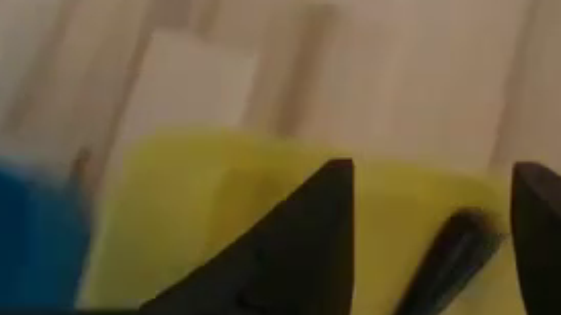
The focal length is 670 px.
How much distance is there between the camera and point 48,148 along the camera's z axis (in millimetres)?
255

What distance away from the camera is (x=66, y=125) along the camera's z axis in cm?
25.5

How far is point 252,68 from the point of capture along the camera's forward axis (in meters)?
0.251

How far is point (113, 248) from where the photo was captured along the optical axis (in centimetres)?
25.0

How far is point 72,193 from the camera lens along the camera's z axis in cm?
25.3

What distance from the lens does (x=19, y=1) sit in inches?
10.20

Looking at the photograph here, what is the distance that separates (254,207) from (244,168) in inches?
0.57

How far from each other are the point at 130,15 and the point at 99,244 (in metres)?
0.084

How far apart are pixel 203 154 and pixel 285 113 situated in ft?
0.108

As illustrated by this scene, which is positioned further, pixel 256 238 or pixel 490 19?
pixel 490 19

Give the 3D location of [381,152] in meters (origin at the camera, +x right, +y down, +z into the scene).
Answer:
(0.038, -0.002, 0.245)

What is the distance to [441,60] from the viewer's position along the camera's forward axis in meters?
0.246

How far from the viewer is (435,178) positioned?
0.243 m

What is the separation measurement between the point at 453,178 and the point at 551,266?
160 millimetres

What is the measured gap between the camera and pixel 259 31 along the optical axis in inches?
9.91

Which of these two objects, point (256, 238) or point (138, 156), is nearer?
point (256, 238)

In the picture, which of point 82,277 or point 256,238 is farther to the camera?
point 82,277

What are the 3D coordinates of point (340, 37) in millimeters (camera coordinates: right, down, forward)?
(23, -45, 249)

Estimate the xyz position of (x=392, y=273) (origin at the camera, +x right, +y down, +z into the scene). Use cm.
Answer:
(4.1, 4.2, 24.2)

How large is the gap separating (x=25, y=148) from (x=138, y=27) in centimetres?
5.8

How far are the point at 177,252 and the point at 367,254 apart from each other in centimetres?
6.8
